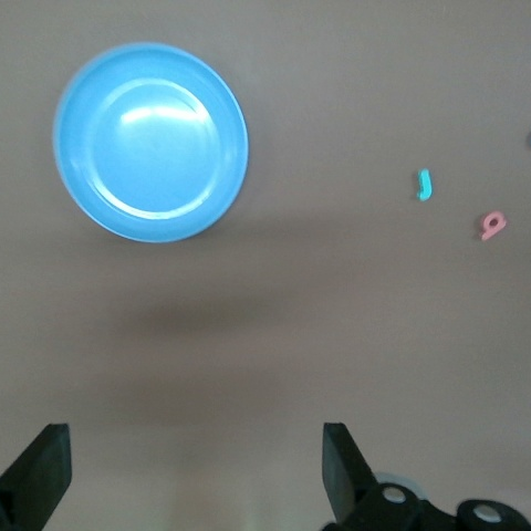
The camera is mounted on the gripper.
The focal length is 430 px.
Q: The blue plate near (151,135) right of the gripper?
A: no
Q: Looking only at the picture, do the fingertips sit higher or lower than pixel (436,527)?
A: higher
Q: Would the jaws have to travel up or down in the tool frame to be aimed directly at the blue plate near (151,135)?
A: up
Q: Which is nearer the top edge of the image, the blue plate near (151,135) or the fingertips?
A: the blue plate near (151,135)
